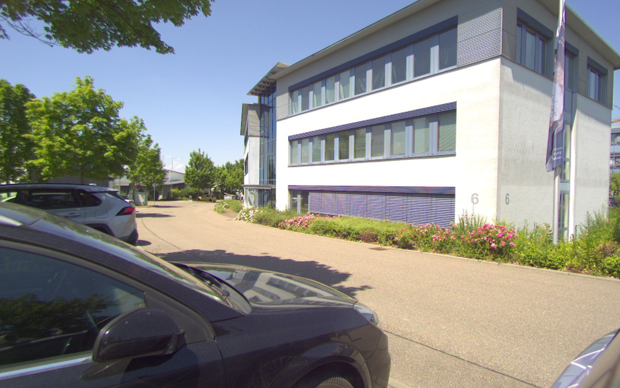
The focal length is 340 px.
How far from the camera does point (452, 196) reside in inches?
539

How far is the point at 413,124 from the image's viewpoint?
15.2m

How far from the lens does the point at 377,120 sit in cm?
1674

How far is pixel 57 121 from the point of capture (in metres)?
20.6

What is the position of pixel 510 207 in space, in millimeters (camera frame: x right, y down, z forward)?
(7352, 467, 12657)

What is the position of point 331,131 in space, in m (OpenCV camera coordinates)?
(1.23, -3.46, 19.80)

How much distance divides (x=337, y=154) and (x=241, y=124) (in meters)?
27.3

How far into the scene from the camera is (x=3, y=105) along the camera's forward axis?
2158 cm

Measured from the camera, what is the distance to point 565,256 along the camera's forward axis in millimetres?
7707

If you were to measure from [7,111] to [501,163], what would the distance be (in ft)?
92.0

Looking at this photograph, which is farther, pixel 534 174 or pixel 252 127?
pixel 252 127

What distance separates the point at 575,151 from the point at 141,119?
38.6 meters

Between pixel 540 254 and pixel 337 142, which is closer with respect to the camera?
pixel 540 254

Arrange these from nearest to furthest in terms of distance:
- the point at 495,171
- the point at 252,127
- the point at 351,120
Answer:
1. the point at 495,171
2. the point at 351,120
3. the point at 252,127

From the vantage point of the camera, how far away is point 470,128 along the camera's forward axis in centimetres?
1290

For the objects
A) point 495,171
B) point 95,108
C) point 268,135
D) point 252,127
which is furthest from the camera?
point 252,127

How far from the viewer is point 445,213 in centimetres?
1398

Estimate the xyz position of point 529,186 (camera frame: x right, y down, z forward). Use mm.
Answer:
(8560, -290, 13502)

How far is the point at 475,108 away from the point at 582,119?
316 inches

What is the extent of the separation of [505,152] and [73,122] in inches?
963

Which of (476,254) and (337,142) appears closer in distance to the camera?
(476,254)

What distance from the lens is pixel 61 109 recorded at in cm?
2058

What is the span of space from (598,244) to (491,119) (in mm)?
6043
